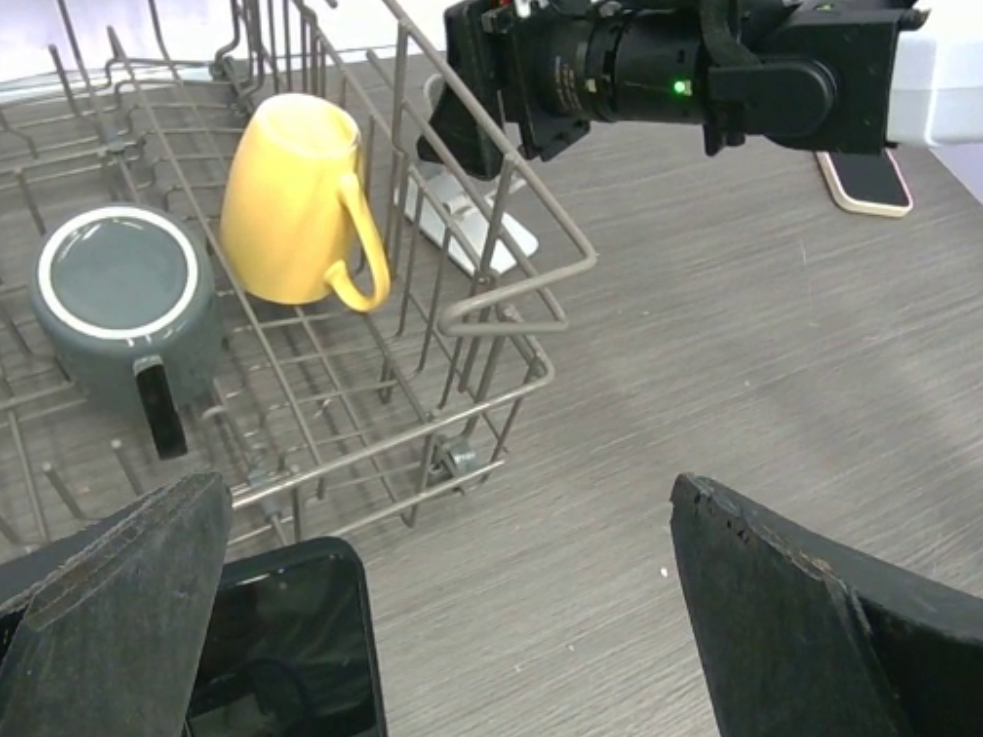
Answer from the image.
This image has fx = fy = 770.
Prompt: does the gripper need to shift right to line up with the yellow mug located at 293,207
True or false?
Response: false

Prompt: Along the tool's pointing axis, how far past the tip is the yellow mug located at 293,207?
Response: The yellow mug located at 293,207 is 26.6 cm ahead.

